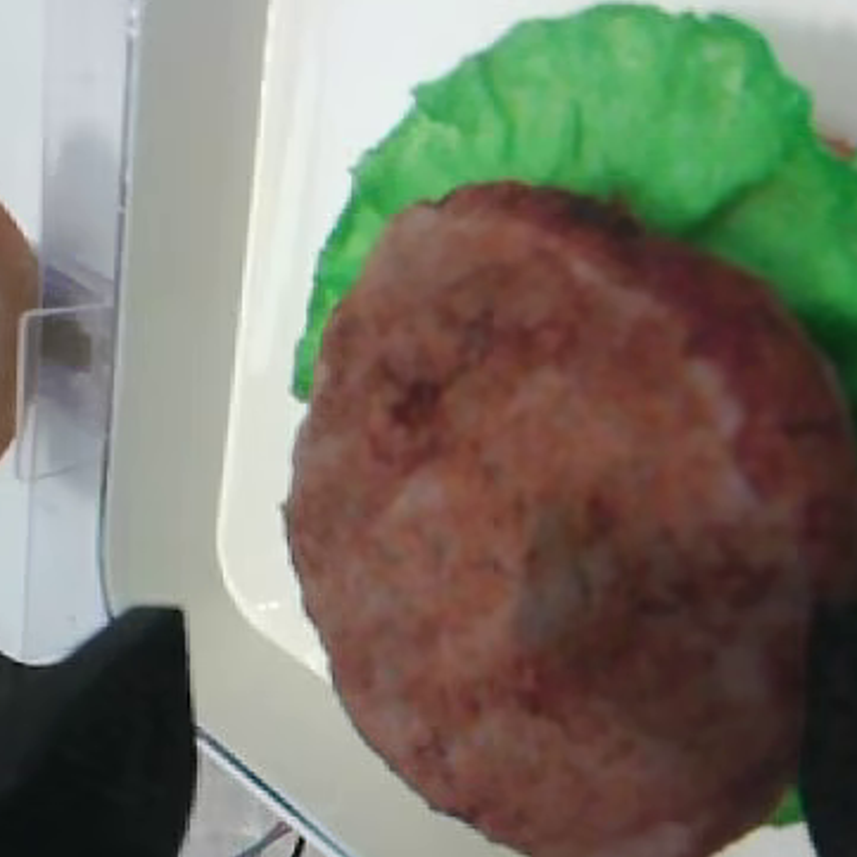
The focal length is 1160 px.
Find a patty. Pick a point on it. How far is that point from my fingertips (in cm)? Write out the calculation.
Where the fingertips would meet: at (496, 680), depth ~ 12.2 cm
Patty: at (580, 502), depth ~ 14.0 cm
Forward = object depth - fingertip depth = 14.0 - 12.2 = 1.8 cm
Right of the fingertips ~ 1.0 cm
Down from the fingertips ~ -1.8 cm
Straight-line distance = sqrt(forward**2 + right**2 + down**2) = sqrt(1.8**2 + 1.0**2 + (-1.8)**2) = 2.7 cm
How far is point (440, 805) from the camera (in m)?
0.16
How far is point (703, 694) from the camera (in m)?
0.13
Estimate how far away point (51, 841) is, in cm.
8.8
